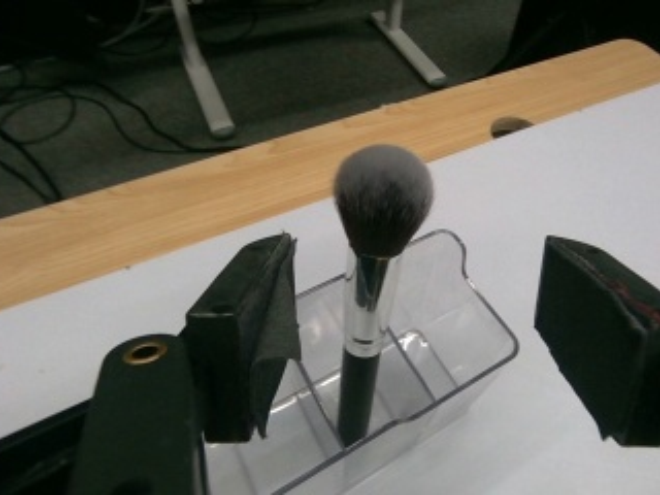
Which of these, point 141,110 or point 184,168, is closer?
point 184,168

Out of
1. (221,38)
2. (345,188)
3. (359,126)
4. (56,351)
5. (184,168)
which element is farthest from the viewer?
(221,38)

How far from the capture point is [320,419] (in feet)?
0.807

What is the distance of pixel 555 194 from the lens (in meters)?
0.337

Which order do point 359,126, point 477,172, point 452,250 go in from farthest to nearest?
point 359,126 > point 477,172 > point 452,250

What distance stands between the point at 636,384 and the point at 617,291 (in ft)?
0.049

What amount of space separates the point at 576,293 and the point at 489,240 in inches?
9.57

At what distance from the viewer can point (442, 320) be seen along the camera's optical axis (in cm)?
23.4

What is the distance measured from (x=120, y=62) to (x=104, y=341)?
5.183 feet

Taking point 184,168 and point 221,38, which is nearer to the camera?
point 184,168

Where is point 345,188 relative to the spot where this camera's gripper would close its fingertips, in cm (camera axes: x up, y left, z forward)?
(2.7, 1.5, 3.7)

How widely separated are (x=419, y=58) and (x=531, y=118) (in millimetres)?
1252

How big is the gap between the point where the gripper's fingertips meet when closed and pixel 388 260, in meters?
0.049

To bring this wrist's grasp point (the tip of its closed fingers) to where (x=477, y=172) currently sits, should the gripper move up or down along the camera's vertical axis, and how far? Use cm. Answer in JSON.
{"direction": "up", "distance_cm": 6.9}

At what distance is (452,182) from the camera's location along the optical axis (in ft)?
1.137

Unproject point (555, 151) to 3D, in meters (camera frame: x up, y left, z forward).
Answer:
(0.082, -0.192, 0.363)

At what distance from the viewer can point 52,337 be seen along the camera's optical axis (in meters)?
0.282

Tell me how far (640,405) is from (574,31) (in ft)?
4.745

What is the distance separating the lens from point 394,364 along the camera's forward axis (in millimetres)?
261

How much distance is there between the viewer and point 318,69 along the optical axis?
155.4cm

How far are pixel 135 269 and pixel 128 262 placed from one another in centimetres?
3.0

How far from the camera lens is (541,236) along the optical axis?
315 mm

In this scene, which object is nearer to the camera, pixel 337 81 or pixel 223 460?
pixel 223 460

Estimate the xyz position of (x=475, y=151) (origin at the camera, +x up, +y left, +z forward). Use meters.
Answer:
(0.080, -0.122, 0.365)

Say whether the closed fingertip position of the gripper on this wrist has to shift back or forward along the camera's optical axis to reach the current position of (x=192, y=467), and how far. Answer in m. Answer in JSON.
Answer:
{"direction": "back", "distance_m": 0.062}

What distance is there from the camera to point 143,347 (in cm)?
7.2

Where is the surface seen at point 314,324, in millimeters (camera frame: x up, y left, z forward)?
(-34, 6, 197)
